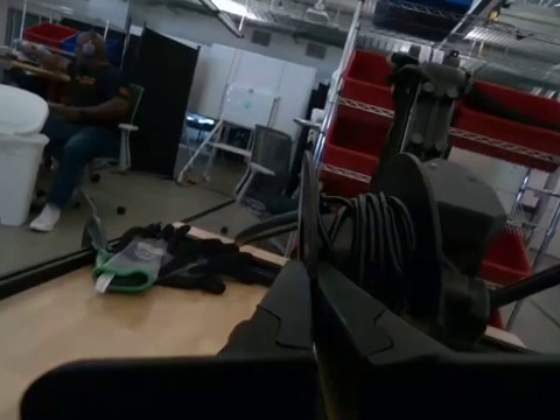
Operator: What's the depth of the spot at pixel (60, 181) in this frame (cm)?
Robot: 260.6
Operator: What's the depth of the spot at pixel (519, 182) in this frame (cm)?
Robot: 214.2
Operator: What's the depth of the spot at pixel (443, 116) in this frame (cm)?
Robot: 37.7
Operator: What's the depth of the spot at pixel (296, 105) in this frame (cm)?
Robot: 448.5
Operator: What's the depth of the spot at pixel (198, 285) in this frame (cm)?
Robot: 55.7
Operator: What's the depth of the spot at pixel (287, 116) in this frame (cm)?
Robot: 450.5
